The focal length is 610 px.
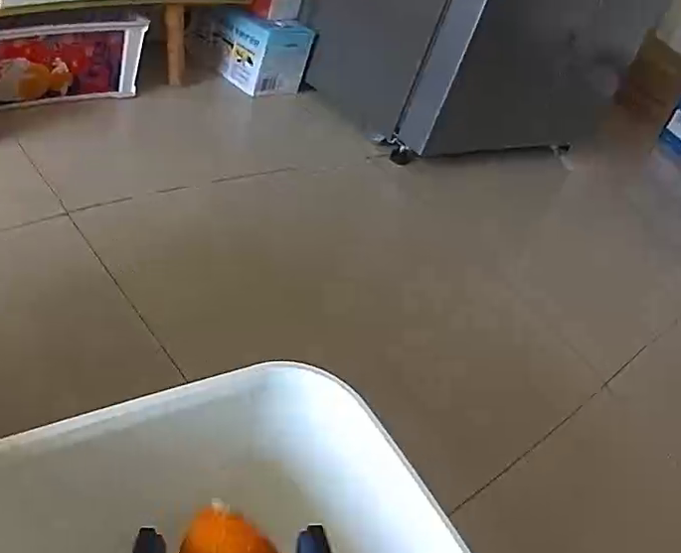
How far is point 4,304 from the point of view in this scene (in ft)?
2.045

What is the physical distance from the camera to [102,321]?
2.149ft

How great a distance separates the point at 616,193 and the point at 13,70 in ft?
4.956

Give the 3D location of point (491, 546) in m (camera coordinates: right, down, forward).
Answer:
(0.173, 0.282, 0.605)

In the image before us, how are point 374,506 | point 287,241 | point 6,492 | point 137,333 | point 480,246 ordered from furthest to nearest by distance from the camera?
point 480,246 > point 287,241 > point 137,333 > point 374,506 > point 6,492

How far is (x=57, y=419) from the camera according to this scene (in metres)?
0.540

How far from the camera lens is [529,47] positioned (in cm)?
114.8

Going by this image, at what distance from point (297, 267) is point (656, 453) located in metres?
0.615

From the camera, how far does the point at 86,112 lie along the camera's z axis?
99.4 centimetres

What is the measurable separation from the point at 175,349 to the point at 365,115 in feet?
2.404

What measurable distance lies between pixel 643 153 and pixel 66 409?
2.277 meters

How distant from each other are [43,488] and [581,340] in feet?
2.945

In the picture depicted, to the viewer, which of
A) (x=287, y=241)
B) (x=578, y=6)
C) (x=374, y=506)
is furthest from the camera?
(x=578, y=6)

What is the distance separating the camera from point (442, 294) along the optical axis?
91.6 centimetres

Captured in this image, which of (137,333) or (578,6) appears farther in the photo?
(578,6)

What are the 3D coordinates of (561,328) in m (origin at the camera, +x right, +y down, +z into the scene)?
(0.368, 0.072, 0.972)

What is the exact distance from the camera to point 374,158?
1.178 meters

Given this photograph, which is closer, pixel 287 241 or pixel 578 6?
pixel 287 241

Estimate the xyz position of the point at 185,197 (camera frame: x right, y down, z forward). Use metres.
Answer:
(-0.225, -0.122, 0.885)

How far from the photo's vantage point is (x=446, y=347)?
0.825m

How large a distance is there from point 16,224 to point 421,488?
663 mm

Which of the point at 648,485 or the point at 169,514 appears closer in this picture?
the point at 169,514

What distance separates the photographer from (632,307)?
114.0cm
